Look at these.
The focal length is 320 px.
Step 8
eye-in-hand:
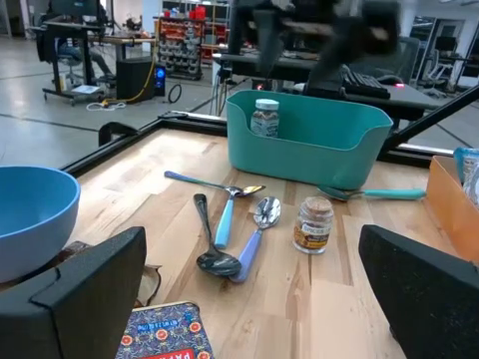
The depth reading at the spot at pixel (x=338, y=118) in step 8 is 25.5 inches.
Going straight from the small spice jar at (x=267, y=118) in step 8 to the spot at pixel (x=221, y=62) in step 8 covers 31.6 inches.
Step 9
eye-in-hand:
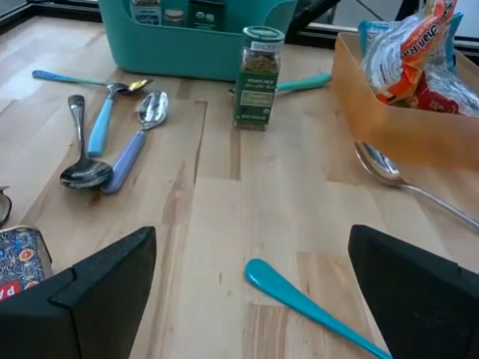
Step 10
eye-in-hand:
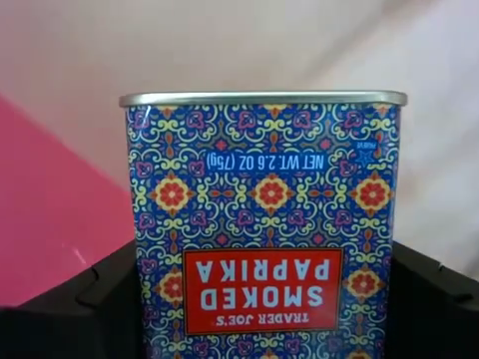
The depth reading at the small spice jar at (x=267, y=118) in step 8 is 22.9 inches.
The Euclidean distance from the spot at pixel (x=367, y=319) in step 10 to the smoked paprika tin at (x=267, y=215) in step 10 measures 1.4 inches.
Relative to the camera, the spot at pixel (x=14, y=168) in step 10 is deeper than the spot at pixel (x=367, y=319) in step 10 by 3.4 inches.
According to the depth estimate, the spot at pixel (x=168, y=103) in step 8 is 175.0 inches from the camera.
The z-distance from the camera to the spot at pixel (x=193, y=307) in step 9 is 8.4 inches.
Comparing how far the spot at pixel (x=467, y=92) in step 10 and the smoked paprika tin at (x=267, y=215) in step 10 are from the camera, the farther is the spot at pixel (x=467, y=92) in step 10.
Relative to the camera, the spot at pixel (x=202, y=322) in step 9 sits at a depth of 8.2 inches.
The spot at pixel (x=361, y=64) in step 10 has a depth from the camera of 7.1 inches.
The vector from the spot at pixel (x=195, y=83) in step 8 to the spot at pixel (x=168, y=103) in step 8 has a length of 31.0 inches.
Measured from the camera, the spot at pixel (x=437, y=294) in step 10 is 2.5 inches away.
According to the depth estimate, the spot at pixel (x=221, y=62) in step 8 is 50.8 inches from the camera.
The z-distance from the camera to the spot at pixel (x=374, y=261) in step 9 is 3.7 inches.
